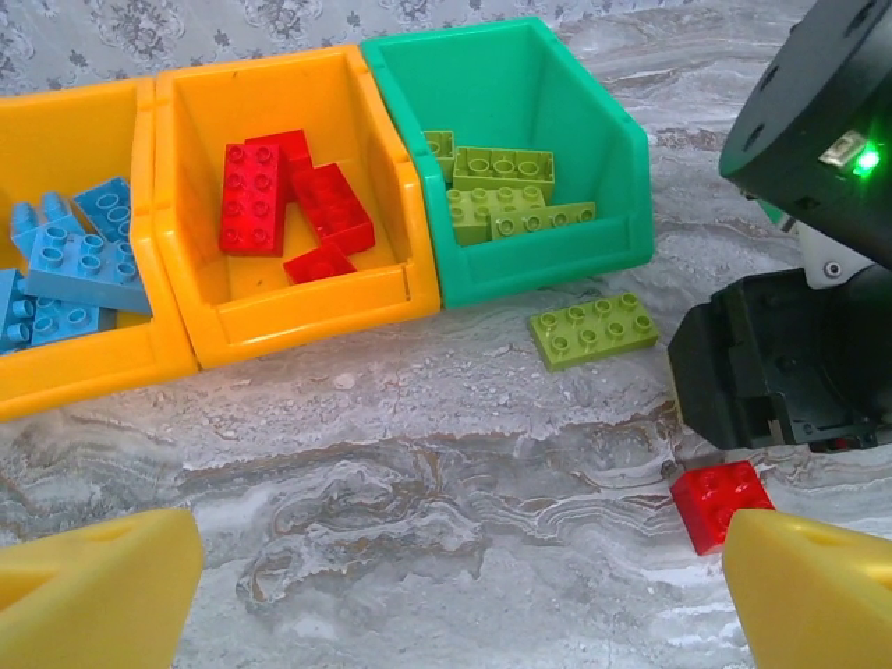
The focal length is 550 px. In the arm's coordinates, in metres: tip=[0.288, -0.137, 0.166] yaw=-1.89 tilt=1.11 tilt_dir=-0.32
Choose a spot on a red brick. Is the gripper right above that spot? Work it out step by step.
Red brick: pixel (718, 502)
Where the gripper would land: (456, 664)
Offset right in the image ≈ 0.112 m
Offset up in the image ≈ 0.057 m
Image right, in the arm's axes = (cos(yaw), sin(yaw)) = (cos(-1.89), sin(-1.89)) = (-0.314, -0.949)
Image up, in the arm's axes = (-sin(yaw), cos(yaw)) = (0.949, -0.314)
Move = offset right × image right + offset up × image up = 0.112 × (-0.314, -0.949) + 0.057 × (0.949, -0.314) = (0.019, -0.124) m
Target = tip + move = (0.288, -0.137) + (0.019, -0.124) = (0.307, -0.261) m
Distance to move = √(0.019² + (-0.124)²) = 0.125 m
Lined up (within 0.02 m)? 0.125 ≥ 0.02, so no
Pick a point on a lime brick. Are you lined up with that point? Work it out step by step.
Lime brick: pixel (593, 331)
Where the gripper would land: (456, 664)
Offset right in the image ≈ 0.072 m
Offset up in the image ≈ 0.151 m
Image right, in the arm's axes = (cos(yaw), sin(yaw)) = (cos(-1.89), sin(-1.89)) = (-0.314, -0.949)
Image up, in the arm's axes = (-sin(yaw), cos(yaw)) = (0.949, -0.314)
Move = offset right × image right + offset up × image up = 0.072 × (-0.314, -0.949) + 0.151 × (0.949, -0.314) = (0.121, -0.116) m
Target = tip + move = (0.288, -0.137) + (0.121, -0.116) = (0.409, -0.253) m
Distance to move = √(0.121² + (-0.116)²) = 0.168 m
Lined up (within 0.02 m)? 0.168 ≥ 0.02, so no
